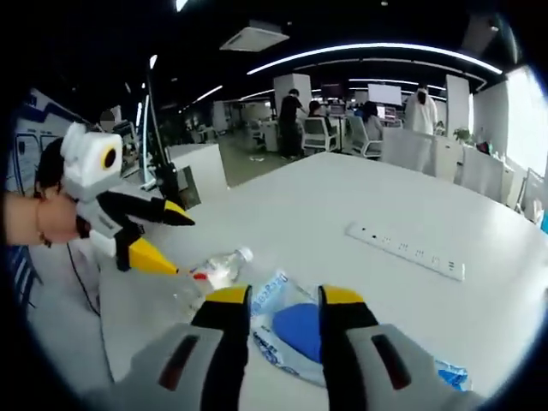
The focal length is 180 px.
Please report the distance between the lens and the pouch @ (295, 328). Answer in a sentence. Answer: The camera sees the pouch @ (295, 328) at a depth of 0.201 metres.
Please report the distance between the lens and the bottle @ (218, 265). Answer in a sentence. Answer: The camera sees the bottle @ (218, 265) at a depth of 0.262 metres.
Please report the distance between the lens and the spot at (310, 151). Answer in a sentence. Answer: The camera sees the spot at (310, 151) at a depth of 2.791 metres.
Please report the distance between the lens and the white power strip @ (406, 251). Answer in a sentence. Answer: The camera sees the white power strip @ (406, 251) at a depth of 0.301 metres.
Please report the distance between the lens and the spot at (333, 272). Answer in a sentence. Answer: The camera sees the spot at (333, 272) at a depth of 0.293 metres.
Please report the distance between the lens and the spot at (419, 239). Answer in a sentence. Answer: The camera sees the spot at (419, 239) at a depth of 0.319 metres.
